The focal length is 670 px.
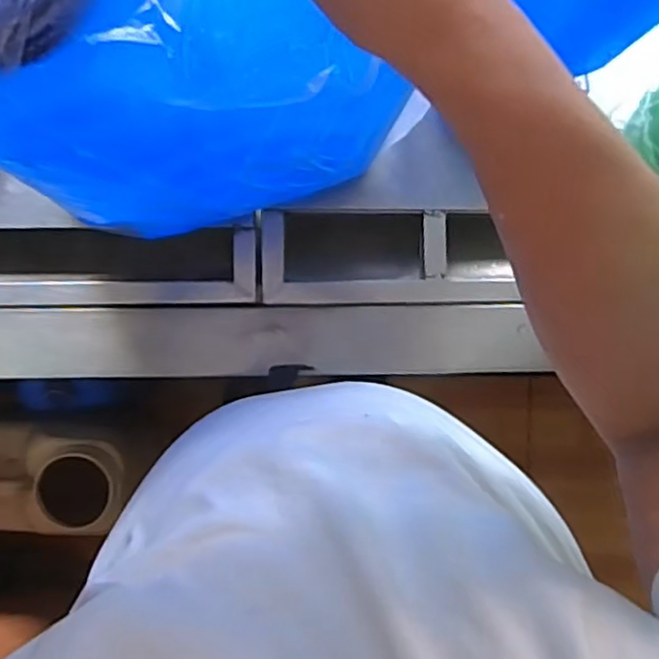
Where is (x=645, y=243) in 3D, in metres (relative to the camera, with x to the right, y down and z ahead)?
(0.127, -0.034, 0.279)

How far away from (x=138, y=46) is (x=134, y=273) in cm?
47.2

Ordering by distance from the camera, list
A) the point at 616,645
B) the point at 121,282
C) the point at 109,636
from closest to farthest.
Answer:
the point at 616,645 → the point at 109,636 → the point at 121,282

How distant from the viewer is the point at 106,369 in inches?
31.05

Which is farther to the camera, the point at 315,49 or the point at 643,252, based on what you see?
the point at 315,49

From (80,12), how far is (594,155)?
0.815ft

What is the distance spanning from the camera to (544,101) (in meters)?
0.280

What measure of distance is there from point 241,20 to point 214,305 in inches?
17.07

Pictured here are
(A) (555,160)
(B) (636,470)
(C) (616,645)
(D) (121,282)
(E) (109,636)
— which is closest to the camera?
(C) (616,645)

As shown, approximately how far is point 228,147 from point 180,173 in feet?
0.156

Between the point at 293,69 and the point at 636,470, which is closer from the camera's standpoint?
the point at 636,470

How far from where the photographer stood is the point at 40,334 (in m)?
0.765

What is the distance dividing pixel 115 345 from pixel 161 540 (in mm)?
476

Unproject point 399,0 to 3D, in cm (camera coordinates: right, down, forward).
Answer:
(2.8, -13.1, 28.2)

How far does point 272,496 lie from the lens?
1.121 ft

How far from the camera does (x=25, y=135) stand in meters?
0.374

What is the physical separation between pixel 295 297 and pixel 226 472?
1.314 ft

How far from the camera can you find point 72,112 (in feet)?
1.198

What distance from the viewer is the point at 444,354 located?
0.752 meters

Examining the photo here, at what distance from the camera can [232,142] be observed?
45.3 cm

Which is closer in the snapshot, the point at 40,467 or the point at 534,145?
the point at 534,145

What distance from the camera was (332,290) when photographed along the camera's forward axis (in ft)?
2.541

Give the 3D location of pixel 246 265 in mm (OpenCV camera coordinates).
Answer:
(-94, -70, 757)
